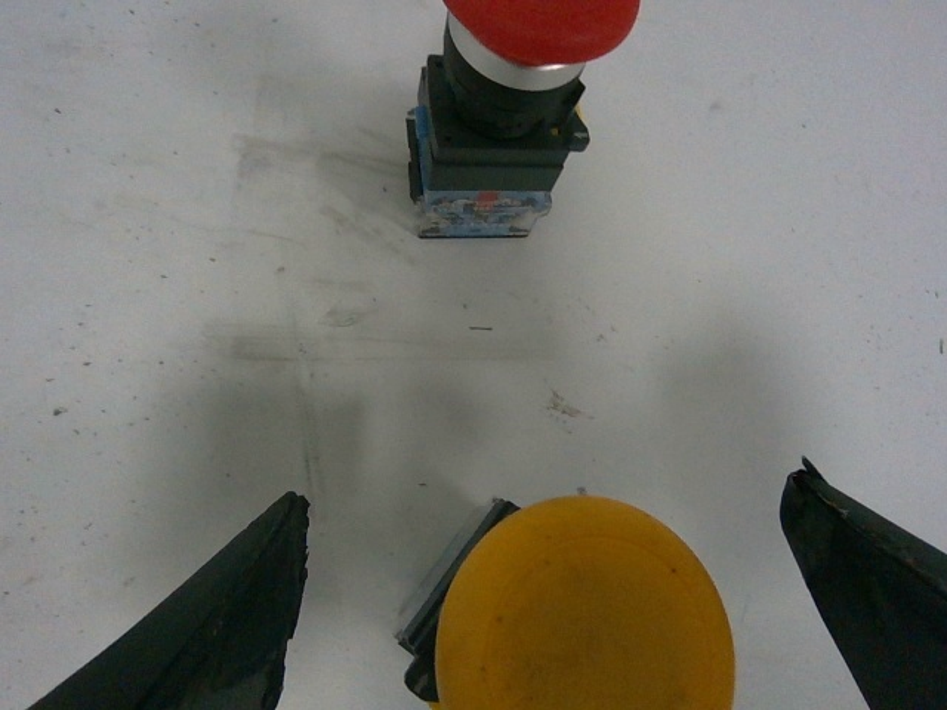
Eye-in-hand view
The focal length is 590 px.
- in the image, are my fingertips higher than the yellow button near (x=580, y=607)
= yes
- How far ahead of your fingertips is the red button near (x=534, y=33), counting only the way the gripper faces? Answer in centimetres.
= 4
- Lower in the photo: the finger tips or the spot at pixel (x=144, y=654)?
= the spot at pixel (x=144, y=654)
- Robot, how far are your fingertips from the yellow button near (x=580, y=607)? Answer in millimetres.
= 31
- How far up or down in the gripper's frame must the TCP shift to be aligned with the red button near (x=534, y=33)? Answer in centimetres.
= 7 up
